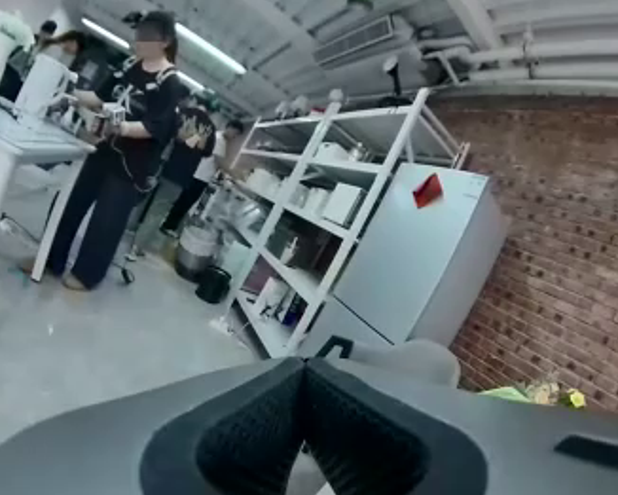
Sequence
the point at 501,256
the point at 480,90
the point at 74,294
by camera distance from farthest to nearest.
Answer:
1. the point at 480,90
2. the point at 501,256
3. the point at 74,294

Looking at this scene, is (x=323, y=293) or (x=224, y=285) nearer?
(x=323, y=293)

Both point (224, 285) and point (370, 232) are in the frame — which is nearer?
point (370, 232)

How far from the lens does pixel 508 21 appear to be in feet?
4.808

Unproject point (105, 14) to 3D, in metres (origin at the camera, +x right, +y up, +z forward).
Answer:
(-3.915, 4.375, 3.693)

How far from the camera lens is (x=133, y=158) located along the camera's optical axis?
1282mm

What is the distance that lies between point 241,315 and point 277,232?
772 mm

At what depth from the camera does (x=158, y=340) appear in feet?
4.765

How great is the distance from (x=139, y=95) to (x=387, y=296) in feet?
5.137

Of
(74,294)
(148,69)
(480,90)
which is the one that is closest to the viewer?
(148,69)

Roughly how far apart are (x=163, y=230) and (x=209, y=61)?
353.1 centimetres

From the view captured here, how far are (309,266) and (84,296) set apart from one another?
1.627 meters

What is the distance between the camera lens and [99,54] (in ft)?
14.707

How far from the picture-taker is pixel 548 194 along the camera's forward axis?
140.7cm

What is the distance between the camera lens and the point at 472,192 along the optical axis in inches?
46.02

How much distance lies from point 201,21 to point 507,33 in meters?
4.068

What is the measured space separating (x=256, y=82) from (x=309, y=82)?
1256mm

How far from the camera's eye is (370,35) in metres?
2.054

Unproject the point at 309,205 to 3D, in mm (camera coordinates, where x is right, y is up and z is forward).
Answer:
(9, 334, 2274)

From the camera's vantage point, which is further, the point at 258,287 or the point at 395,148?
the point at 258,287

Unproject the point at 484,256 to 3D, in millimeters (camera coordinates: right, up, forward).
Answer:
(921, -64, 1390)

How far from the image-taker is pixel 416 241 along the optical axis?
1.316 meters

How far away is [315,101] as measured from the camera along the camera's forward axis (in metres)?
4.276
